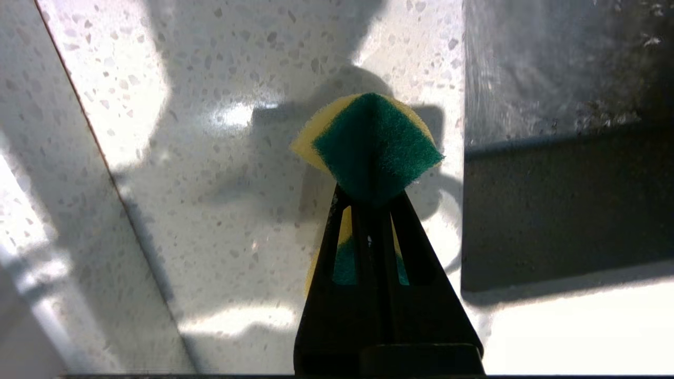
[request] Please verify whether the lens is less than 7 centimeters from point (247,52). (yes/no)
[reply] No
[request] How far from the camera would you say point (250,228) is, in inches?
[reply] It's about 6.4 inches away.
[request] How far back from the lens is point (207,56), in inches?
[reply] Roughly 5.1 inches.
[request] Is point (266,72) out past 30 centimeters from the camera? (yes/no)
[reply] No
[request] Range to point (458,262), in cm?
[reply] That's 17.8 centimeters.
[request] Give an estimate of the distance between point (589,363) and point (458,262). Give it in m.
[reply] Around 0.133 meters, point to point.
